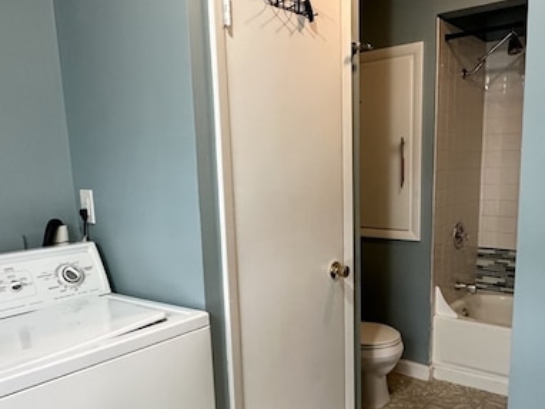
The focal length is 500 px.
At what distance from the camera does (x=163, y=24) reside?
149 centimetres

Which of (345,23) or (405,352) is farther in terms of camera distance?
(405,352)

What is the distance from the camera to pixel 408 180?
2.85 m

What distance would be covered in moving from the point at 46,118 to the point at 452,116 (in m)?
2.22

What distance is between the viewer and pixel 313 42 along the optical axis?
186cm

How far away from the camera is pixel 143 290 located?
1.68 metres

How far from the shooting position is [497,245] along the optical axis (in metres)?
3.34

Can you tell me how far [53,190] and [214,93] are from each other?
763 mm

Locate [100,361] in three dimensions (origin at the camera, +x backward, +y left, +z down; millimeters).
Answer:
(-1185, 411, 378)

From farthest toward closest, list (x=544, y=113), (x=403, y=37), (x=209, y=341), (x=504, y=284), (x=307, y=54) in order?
1. (x=504, y=284)
2. (x=403, y=37)
3. (x=307, y=54)
4. (x=209, y=341)
5. (x=544, y=113)

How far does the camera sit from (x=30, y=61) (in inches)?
71.0

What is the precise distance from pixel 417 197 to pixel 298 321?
1.33 m

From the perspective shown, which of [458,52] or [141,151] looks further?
[458,52]

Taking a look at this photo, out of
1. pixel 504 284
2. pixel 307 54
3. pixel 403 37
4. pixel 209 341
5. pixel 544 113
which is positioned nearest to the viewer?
pixel 544 113

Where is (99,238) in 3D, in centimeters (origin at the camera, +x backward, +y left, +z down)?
(-182, 63, 13)

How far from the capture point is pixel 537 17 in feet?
3.72

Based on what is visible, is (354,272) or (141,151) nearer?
(141,151)

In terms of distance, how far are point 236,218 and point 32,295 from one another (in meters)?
0.68

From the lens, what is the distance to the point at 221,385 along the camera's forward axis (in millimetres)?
1575

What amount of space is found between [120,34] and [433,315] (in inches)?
88.6

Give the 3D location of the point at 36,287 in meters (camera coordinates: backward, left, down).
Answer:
(-1.59, 0.75, 0.27)

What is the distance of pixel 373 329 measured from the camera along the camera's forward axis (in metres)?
2.62

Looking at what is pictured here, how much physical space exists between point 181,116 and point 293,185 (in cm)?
50
